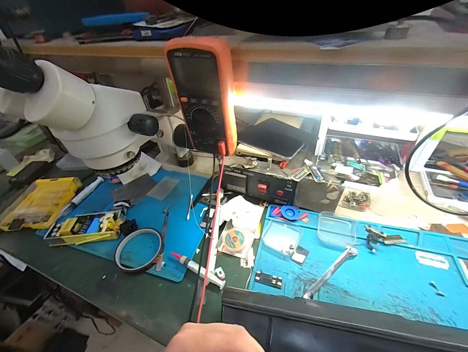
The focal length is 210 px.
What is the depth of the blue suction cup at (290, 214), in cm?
42.5
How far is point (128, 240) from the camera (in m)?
0.39
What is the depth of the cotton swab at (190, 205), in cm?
46.8
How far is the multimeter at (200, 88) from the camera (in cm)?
33.1
